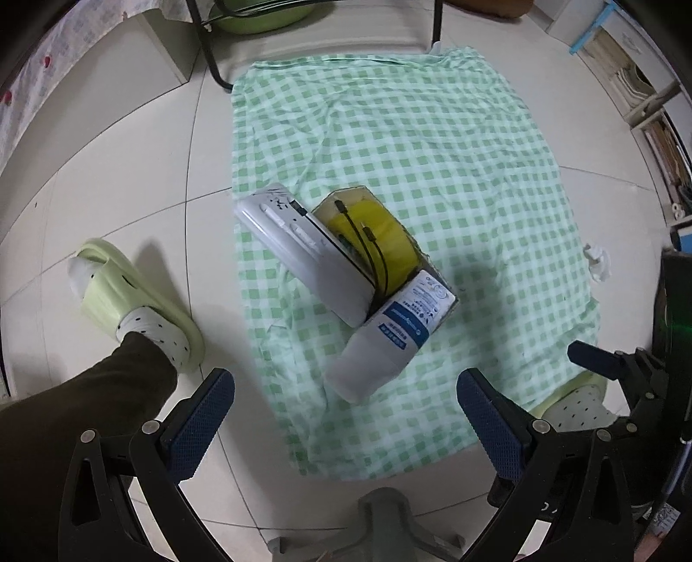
Quick one: depth of the small cardboard box at (x=361, y=195)?
About 23.1 centimeters.

Please identify which of the blue label at (x=389, y=342) and the green slipper at (x=134, y=298) is nearest the camera.
The blue label.

Say which is more distant from the camera: the white power strip at (x=303, y=255) or pixel (x=468, y=348).
Pixel (x=468, y=348).

Depth ordering question: the yellow tape roll at (x=389, y=234) in front of pixel (x=310, y=71) relative to the camera? Return a boolean.
True

Can you tell how far the green checked cloth at (x=433, y=143) is from the camera?
About 33.8 centimeters.

How far is pixel (x=189, y=186) from me, looking through this camera?
About 33.8 centimeters.

In the actual world, the yellow tape roll at (x=389, y=234) is how far from the green slipper at (x=134, y=298)?
About 28.5 centimeters.

Estimate how far from the lens pixel (x=509, y=174) is.
About 33.5 centimeters.

